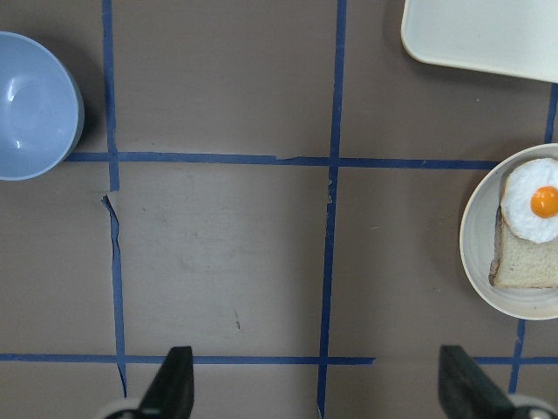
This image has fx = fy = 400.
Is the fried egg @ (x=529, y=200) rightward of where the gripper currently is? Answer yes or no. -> yes
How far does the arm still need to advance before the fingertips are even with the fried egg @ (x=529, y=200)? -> about 28.2 centimeters
